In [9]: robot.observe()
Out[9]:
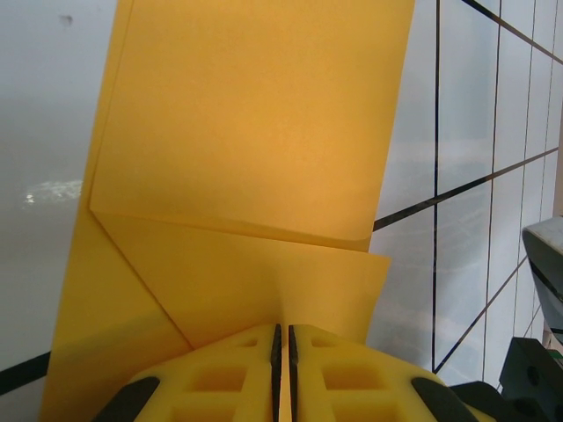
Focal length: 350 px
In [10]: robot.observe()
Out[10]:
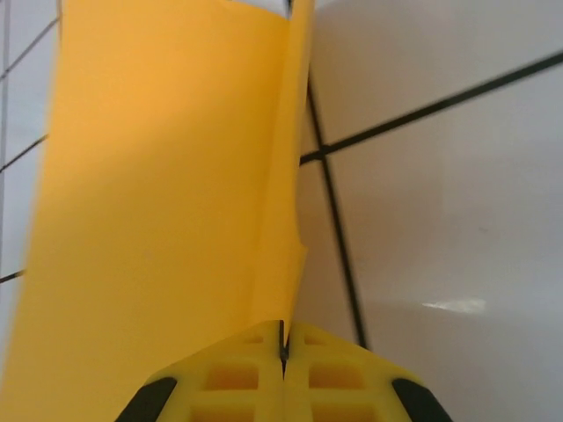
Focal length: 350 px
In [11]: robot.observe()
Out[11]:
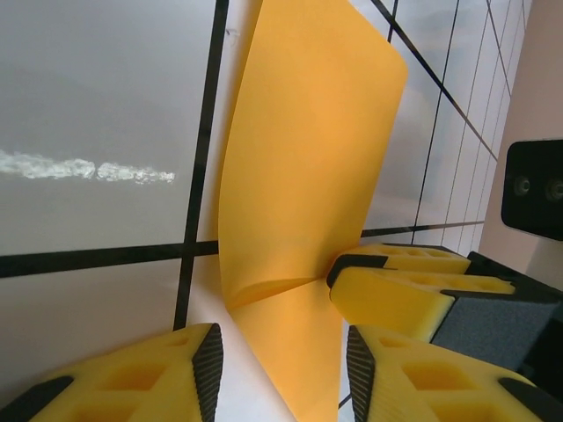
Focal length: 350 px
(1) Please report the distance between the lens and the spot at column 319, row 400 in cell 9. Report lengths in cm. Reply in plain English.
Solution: Roughly 5.7 cm from the viewpoint.
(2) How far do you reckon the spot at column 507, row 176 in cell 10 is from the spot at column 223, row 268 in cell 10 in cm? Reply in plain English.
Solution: I'd say 10.3 cm.
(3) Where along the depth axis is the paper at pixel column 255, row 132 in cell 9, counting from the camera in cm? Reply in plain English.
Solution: 8.8 cm from the camera.
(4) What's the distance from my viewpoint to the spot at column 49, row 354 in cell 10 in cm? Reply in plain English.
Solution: Its depth is about 14.5 cm.
